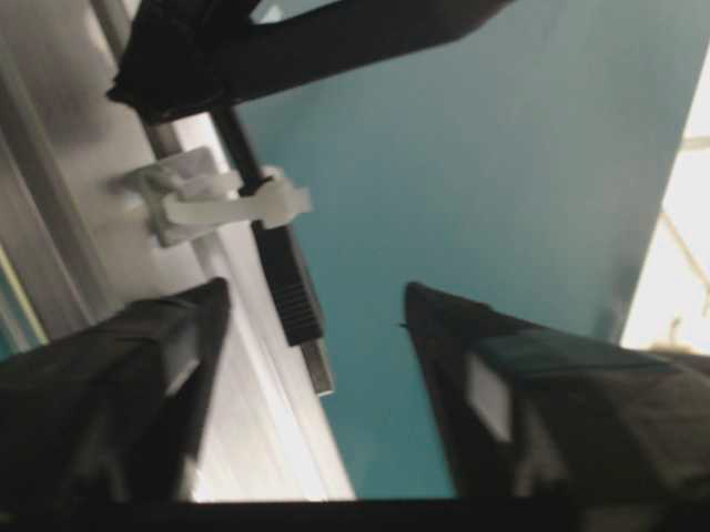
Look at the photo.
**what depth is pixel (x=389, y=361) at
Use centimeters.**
Around 25.6 cm.

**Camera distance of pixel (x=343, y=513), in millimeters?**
Estimated at 71 mm.

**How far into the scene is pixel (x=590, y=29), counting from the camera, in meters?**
It's roughly 0.355 m from the lens.

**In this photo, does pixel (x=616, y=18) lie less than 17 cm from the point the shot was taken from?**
nope

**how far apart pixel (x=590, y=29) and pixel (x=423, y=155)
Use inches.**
The distance is about 5.8 in.

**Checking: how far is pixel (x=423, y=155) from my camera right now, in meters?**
Pixel (x=423, y=155) sits about 0.272 m away.

